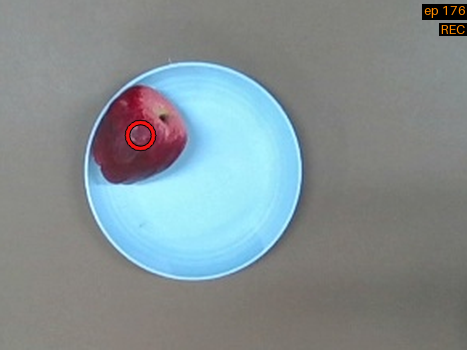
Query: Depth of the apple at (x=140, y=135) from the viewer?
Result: 0.524m.
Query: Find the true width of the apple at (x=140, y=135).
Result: 0.082m.
